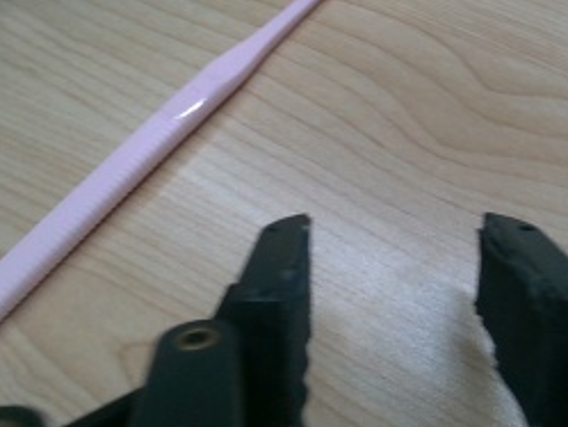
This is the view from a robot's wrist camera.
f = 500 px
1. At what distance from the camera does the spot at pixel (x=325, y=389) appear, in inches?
4.7
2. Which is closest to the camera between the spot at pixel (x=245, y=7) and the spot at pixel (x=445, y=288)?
spot at pixel (x=445, y=288)
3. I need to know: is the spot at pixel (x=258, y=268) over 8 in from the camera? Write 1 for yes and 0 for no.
0
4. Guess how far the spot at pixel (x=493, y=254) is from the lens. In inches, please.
3.3
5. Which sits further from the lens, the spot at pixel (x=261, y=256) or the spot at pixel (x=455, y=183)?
spot at pixel (x=455, y=183)
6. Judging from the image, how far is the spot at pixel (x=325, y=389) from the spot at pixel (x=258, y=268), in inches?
2.1
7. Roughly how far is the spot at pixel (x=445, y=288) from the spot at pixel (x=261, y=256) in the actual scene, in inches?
2.4
